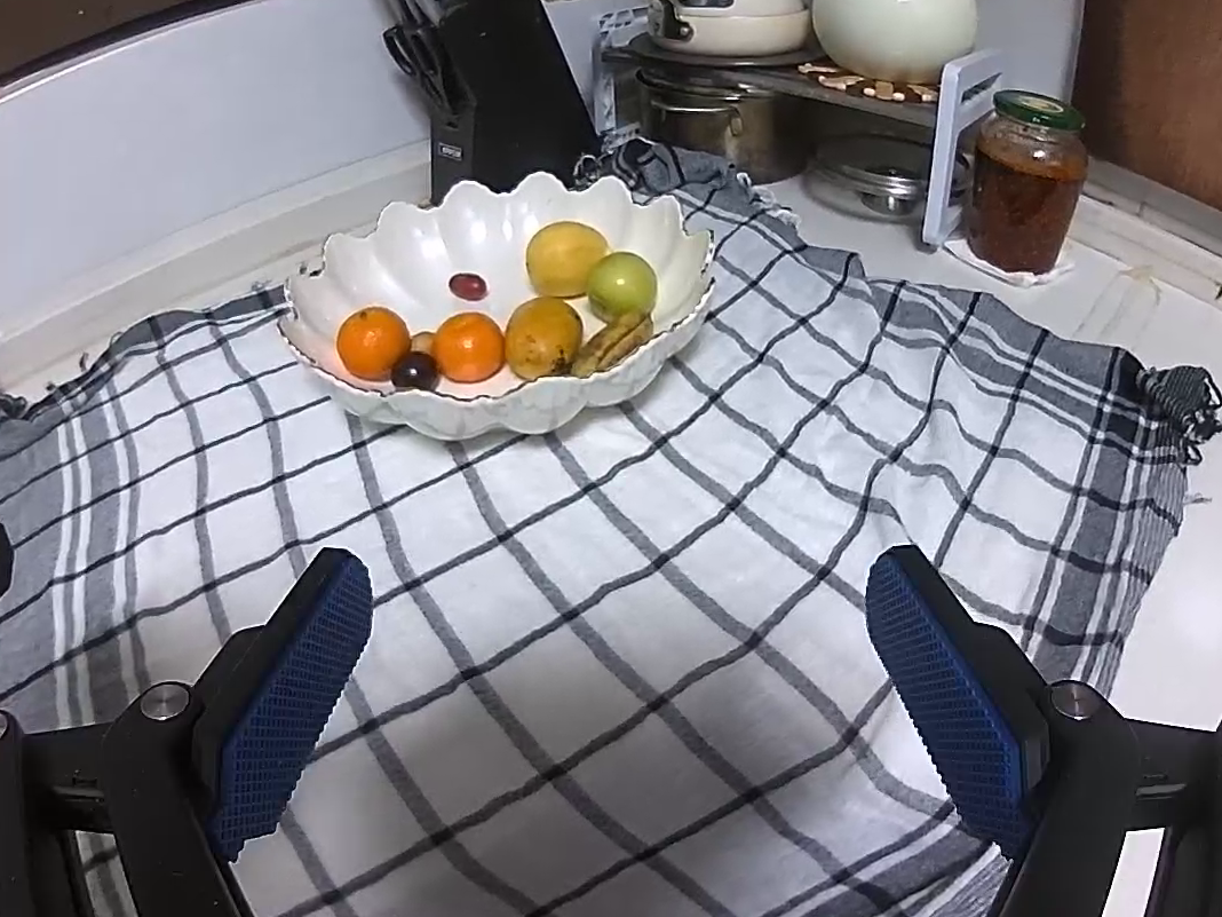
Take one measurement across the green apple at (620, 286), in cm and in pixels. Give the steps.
Real size ≈ 4.6 cm
Edge pixels: (587, 286), (657, 286)
Apparent size = 657 − 587 = 70 px
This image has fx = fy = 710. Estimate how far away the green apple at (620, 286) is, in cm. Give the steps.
Distance = focal length × real size ÷ apparent size = 710 × 4.6 ÷ 70 = 46.7 cm
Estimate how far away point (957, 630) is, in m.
0.08
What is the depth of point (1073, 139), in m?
0.48
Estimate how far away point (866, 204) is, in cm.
66.9
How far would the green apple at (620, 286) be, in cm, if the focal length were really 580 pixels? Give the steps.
Distance = focal length × real size ÷ apparent size = 580 × 4.6 ÷ 70 = 38.1 cm
